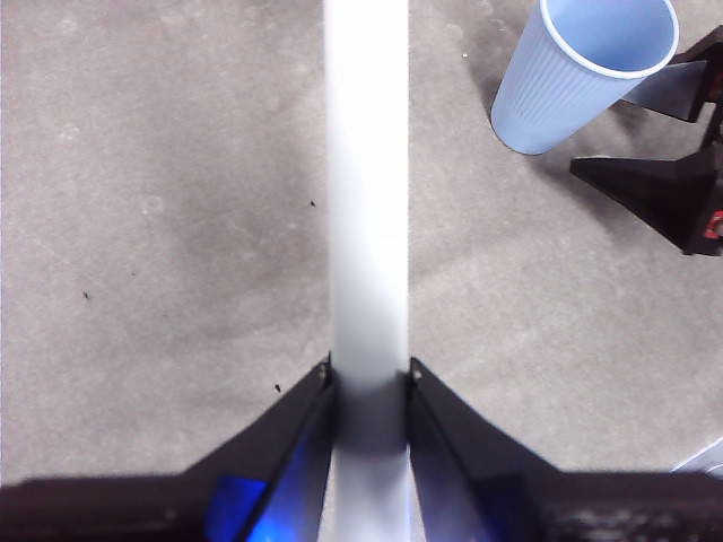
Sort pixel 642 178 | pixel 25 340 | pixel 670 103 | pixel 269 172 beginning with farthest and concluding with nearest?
pixel 670 103 → pixel 269 172 → pixel 642 178 → pixel 25 340

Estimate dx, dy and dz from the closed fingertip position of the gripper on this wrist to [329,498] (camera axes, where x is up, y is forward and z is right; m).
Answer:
(-0.097, 0.148, -0.022)

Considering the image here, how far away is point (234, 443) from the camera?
8.9 cm

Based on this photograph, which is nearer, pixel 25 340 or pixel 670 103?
pixel 25 340

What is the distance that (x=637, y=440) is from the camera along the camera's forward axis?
32.4 cm

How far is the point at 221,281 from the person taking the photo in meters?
0.316

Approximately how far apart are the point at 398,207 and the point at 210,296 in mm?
227

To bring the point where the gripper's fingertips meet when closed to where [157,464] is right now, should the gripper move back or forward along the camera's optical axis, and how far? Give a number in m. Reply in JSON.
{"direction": "forward", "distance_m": 0.145}

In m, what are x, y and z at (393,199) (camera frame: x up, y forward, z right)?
(0.016, 0.112, 0.005)

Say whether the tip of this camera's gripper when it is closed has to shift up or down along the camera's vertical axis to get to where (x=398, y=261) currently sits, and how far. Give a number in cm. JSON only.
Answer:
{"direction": "up", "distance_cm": 2.9}

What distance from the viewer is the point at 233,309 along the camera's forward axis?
0.311 metres

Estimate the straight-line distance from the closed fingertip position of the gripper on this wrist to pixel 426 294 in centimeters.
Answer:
20.3

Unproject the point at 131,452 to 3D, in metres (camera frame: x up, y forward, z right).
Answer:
(-0.098, 0.278, -0.129)

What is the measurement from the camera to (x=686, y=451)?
1.073 ft

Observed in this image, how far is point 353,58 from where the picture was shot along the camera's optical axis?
109 mm

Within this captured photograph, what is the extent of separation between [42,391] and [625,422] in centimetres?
34.4

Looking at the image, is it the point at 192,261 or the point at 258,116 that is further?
the point at 258,116

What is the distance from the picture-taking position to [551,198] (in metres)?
0.369

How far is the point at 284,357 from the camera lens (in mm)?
306

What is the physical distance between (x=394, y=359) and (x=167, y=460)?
0.217 meters

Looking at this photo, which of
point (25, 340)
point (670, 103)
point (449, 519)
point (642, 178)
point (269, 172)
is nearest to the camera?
point (449, 519)

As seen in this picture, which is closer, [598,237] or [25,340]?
[25,340]

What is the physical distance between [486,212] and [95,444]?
0.277m

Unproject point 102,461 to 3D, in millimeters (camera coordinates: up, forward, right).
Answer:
(-101, 275, -143)

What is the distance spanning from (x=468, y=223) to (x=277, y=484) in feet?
0.964

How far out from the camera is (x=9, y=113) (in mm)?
331

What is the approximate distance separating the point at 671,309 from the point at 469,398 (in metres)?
0.161
